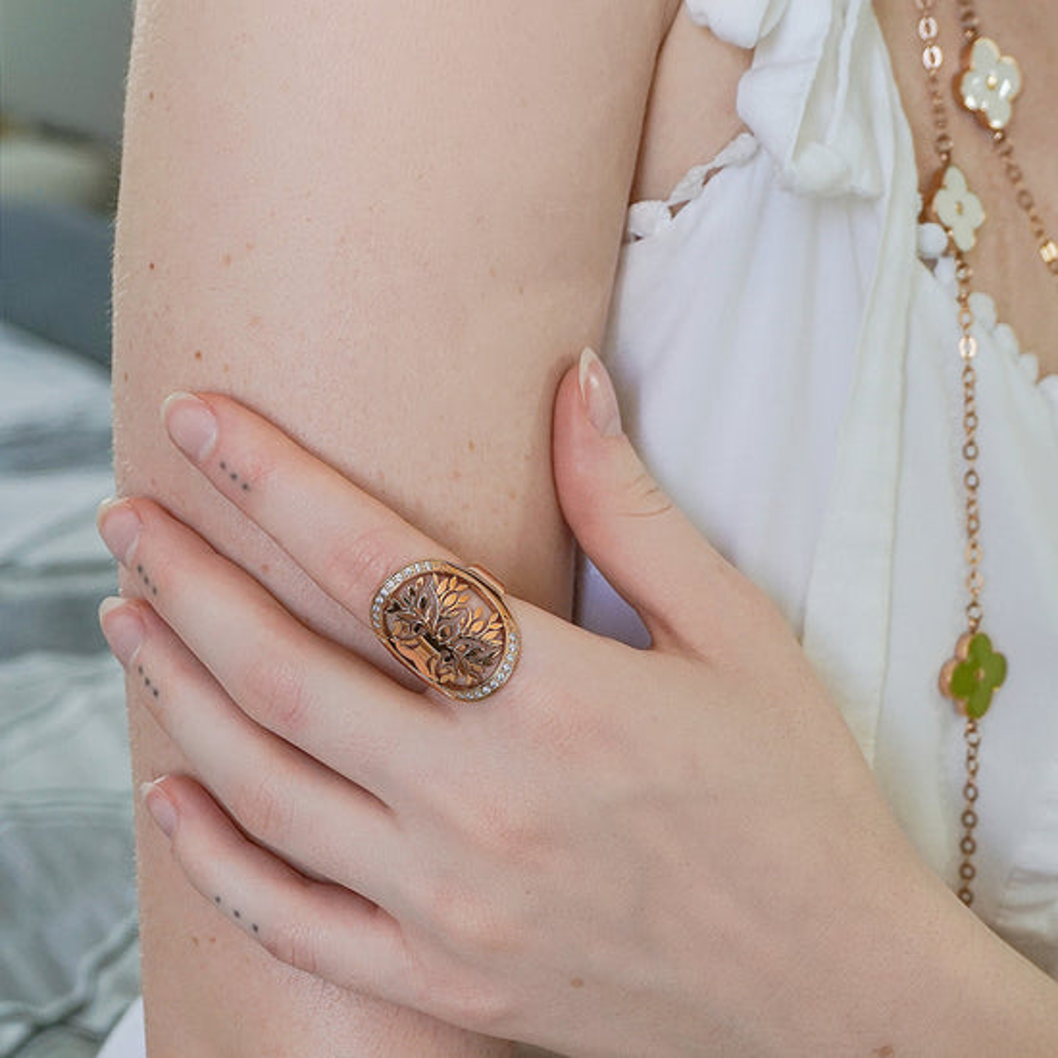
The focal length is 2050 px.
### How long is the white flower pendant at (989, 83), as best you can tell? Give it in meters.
0.018 m

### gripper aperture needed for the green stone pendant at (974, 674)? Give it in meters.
0.016 m

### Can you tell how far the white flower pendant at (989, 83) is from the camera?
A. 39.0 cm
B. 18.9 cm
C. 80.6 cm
A.

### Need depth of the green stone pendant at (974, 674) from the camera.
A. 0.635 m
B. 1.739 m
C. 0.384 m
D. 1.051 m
C.

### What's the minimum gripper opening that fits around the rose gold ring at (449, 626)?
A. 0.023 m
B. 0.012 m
A.

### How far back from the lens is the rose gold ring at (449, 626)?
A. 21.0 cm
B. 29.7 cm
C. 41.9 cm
B.

